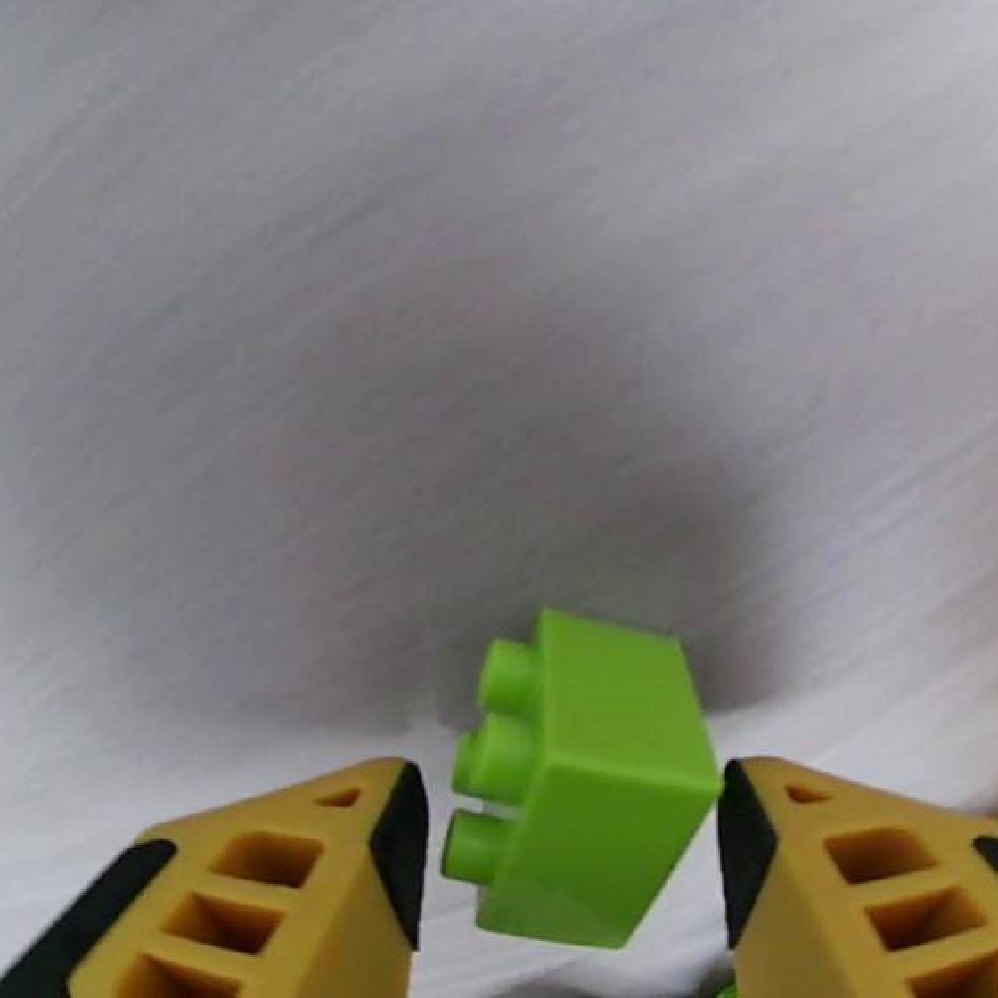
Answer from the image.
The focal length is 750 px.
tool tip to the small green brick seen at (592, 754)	1.2 inches.
